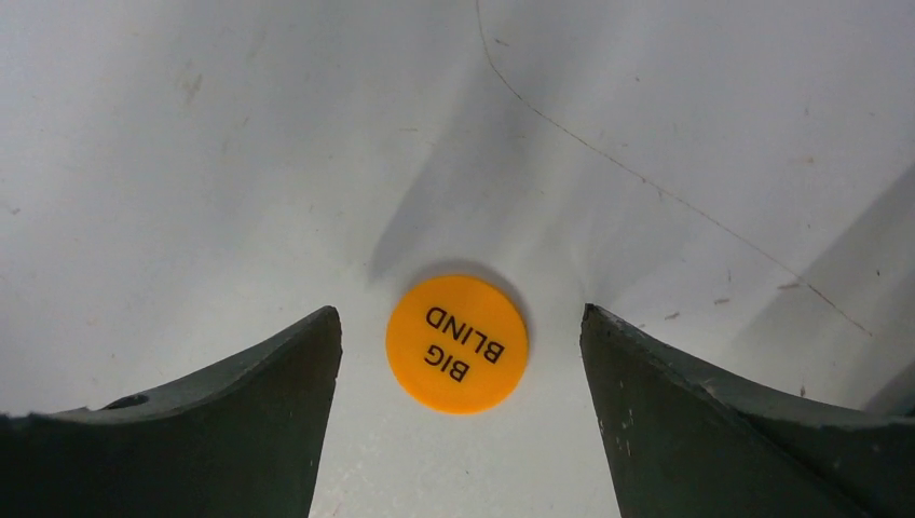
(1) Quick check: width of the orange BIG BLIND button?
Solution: 1.9 inches
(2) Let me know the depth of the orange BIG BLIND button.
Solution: 6.2 inches
